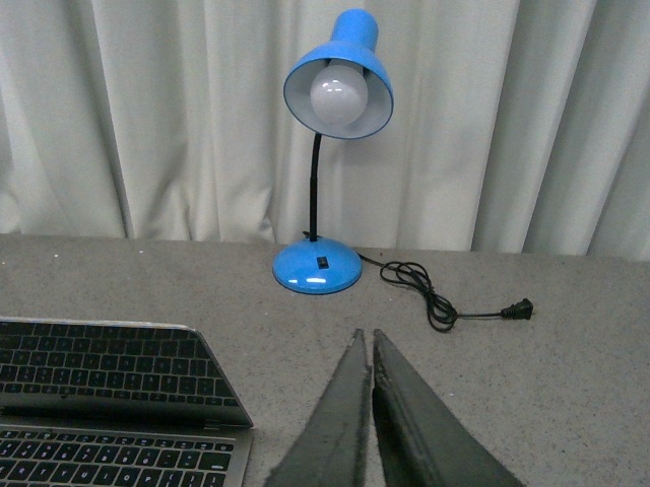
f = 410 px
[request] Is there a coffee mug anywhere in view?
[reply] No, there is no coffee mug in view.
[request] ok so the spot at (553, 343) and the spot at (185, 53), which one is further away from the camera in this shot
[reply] spot at (185, 53)
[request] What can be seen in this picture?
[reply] A blue desk lamp with a coiled black cord stands on a grey speckled surface in front of pale curtains, with part of an open laptop at the lower left and dark gripper fingers at the bottom.
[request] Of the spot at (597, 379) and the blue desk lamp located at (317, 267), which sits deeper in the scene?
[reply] blue desk lamp located at (317, 267)
